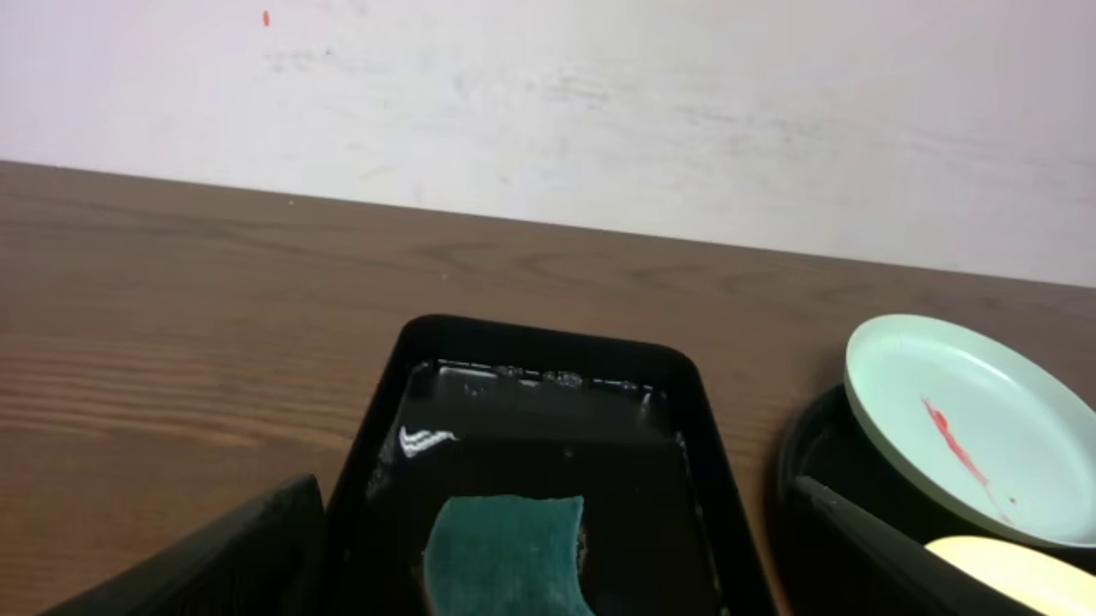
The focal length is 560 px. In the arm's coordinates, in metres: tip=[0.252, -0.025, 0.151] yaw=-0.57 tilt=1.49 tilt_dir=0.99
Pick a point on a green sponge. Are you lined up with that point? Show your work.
Green sponge: at (511, 551)
Spot straight below the gripper: below the picture
Offset right in the picture ≈ 0.006 m
Offset up in the picture ≈ 0.096 m
Picture right, in the arm's axes = (cos(yaw), sin(yaw)) = (cos(-0.57), sin(-0.57)) = (0.842, -0.540)
Picture up, in the arm's axes = (-sin(yaw), cos(yaw)) = (0.540, 0.842)
Move = offset right × picture right + offset up × picture up = 0.006 × (0.842, -0.540) + 0.096 × (0.540, 0.842) = (0.057, 0.078) m
Target = tip + move = (0.252, -0.025) + (0.057, 0.078) = (0.309, 0.053) m
Length of the move = √(0.057² + 0.078²) = 0.097 m
Lined up (within 0.02 m)? 0.097 ≥ 0.02, so no
